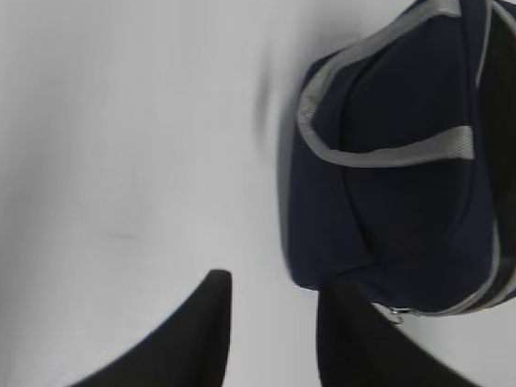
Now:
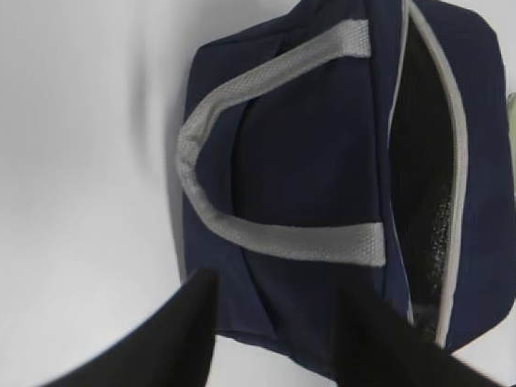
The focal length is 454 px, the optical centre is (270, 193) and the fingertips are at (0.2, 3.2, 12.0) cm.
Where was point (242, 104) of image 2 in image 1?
[354, 67]
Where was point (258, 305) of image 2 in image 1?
[356, 235]
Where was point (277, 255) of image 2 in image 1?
[377, 166]
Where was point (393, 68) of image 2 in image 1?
[481, 26]
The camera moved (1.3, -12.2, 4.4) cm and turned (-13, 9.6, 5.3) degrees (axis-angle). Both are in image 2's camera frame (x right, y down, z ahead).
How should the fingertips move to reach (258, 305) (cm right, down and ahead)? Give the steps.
Match in image 1: (356, 235)
Lens distortion: small
Corrected for the turn = (356, 235) rotated by (13, -9.6, -5.3) degrees = (278, 127)
Parallax in y = 127 - 305 = -178 px
Pixels from centre = 127 - 193 = -66 px
Depth = (focal length · move down - pixels from centre · move ahead) / parallax = (454 · (-12.2) - (-66) · 4.4) / (-178) = (-5538.8 - (-290.4)) / (-178) = -5248.4 / (-178) = 29.5 cm
Right of the camera = (x - centre x) · depth / focal length = (258 - 270) · 29.5 / 454 = -0.8 cm
Down from the camera = (y - centre y) · depth / focal length = (305 - 193) · 29.5 / 454 = 7.3 cm
Offset = (right, down, depth) - fingertips = (-0.8, 7.3, 29.5) - (0.2, 3.2, 12.0) = (-1.0, 4.1, 17.5) cm
Would closing now pinch that exact spot? no
